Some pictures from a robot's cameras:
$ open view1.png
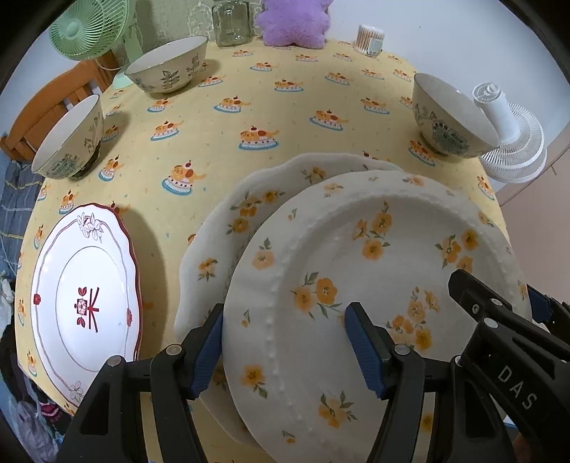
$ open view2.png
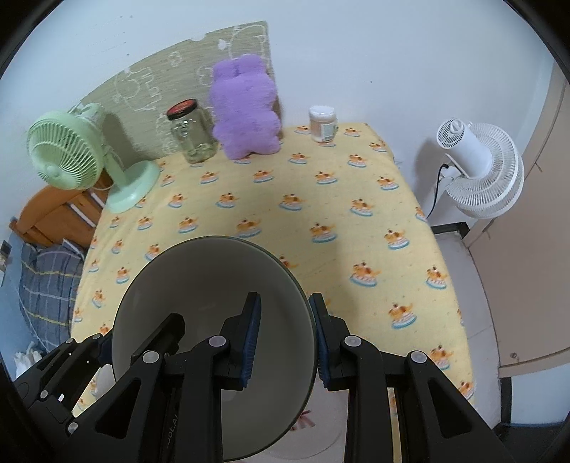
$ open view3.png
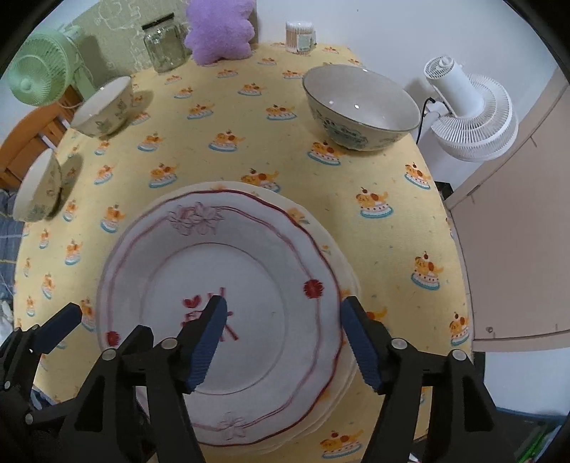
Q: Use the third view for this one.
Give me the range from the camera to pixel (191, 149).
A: 228 millimeters
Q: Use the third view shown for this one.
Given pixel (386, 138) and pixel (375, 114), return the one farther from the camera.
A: pixel (375, 114)
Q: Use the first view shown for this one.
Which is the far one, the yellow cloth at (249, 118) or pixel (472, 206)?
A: the yellow cloth at (249, 118)
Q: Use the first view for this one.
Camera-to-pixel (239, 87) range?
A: 227 millimeters
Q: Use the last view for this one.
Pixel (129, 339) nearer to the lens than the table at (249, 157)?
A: yes
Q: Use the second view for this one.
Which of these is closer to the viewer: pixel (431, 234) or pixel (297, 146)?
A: pixel (431, 234)
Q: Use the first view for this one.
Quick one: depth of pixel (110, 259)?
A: 139 millimeters
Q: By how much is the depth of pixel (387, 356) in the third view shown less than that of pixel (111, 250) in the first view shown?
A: 69 millimeters
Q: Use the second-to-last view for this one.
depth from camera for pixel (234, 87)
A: 329 millimeters
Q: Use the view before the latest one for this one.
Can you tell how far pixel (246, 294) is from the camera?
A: 137 millimeters
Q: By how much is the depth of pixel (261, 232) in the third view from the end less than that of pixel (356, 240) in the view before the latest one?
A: 188 millimeters
